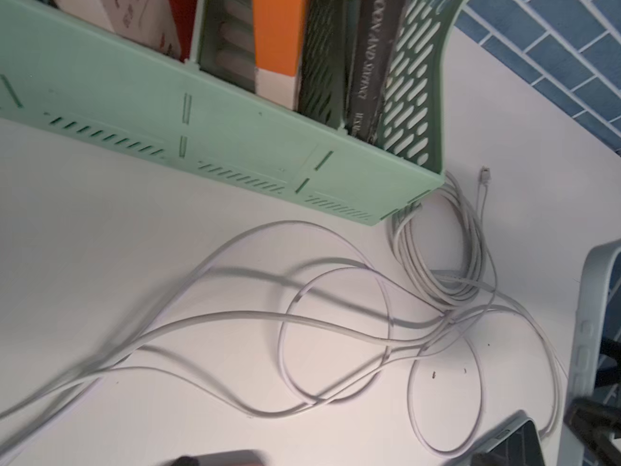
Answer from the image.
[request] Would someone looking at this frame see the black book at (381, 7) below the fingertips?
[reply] No.
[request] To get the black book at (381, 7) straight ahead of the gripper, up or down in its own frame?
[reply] Shift up.
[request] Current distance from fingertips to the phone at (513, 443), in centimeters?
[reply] Estimated at 31.5 centimetres.
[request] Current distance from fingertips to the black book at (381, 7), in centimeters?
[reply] Estimated at 14.0 centimetres.
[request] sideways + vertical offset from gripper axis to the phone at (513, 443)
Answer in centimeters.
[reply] Move 18.4 centimetres to the right and 20.2 centimetres down.
